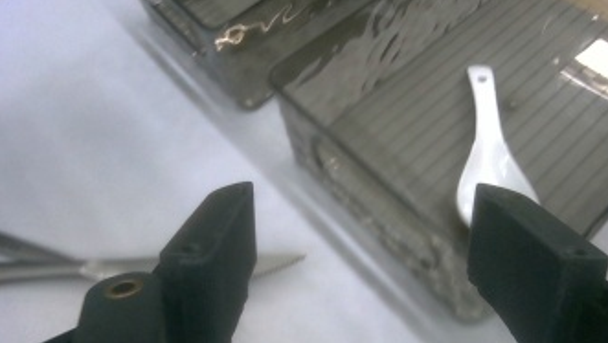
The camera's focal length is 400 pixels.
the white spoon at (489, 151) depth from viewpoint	0.229 meters
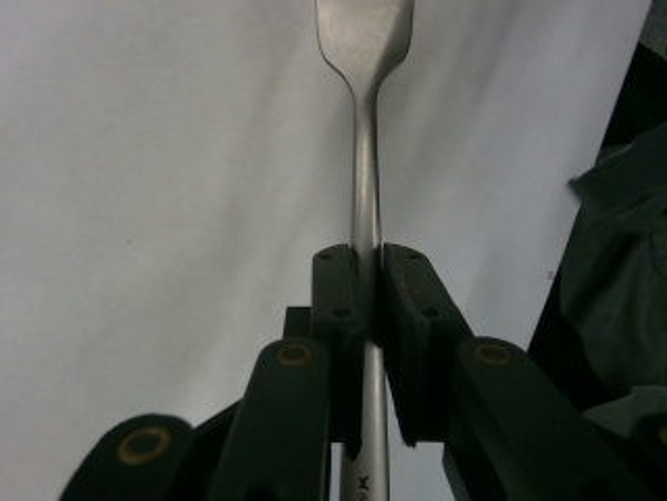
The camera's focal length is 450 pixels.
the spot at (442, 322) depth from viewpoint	0.067 meters
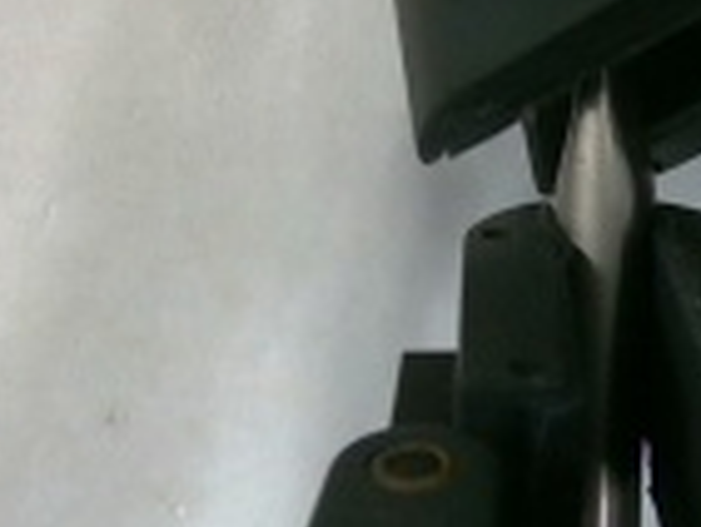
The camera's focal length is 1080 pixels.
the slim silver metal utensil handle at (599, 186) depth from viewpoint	0.089 meters
